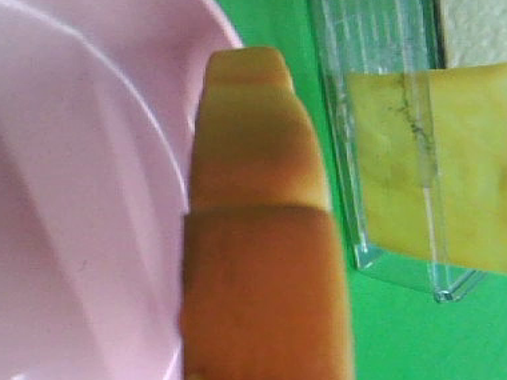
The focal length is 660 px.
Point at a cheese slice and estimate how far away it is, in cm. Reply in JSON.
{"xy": [475, 143], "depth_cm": 24.2}
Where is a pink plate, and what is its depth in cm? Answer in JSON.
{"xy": [16, 115], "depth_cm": 17.5}
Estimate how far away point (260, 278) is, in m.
0.068
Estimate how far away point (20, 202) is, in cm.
18.0
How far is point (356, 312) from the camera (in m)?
0.322
